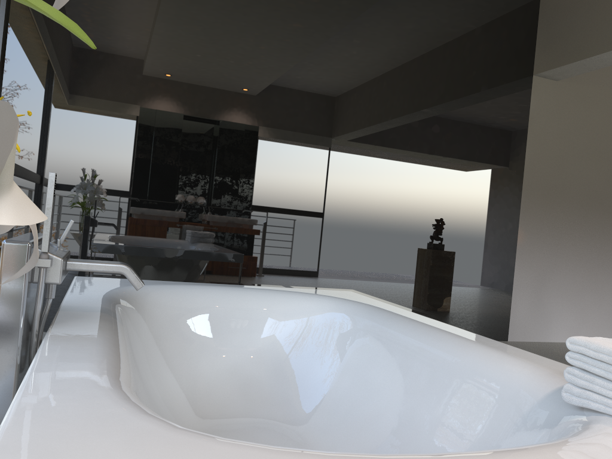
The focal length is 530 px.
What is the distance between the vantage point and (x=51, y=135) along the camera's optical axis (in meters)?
3.29

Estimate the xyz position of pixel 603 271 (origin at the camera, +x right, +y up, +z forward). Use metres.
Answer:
(2.78, -0.44, 4.95)

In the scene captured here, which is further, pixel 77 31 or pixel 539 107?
pixel 539 107

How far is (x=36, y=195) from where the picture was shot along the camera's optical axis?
129 inches

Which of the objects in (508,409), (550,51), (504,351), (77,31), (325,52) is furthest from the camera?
(550,51)

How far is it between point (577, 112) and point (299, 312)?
373 cm

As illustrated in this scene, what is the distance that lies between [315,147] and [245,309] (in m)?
1.85

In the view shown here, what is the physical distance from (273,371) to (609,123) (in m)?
4.27

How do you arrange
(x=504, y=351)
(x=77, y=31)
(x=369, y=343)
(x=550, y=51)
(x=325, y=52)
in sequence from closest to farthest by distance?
(x=77, y=31) < (x=504, y=351) < (x=369, y=343) < (x=325, y=52) < (x=550, y=51)

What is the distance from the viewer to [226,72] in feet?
12.0

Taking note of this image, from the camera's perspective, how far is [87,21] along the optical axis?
335 centimetres

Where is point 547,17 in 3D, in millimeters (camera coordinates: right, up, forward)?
(2049, 1760, 4502)

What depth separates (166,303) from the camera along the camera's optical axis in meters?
2.19

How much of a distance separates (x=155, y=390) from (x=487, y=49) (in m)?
3.84

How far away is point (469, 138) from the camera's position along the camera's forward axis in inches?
172

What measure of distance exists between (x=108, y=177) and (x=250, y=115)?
41.1 inches

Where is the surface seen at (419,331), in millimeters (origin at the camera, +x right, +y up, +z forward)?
(397, -376, 1849)

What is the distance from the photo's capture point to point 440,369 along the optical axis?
165 cm

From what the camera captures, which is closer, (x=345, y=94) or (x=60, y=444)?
(x=60, y=444)

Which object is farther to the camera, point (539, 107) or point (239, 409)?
point (539, 107)

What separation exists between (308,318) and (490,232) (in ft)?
8.68

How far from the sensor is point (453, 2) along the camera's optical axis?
429 cm

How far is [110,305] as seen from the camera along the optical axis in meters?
1.73
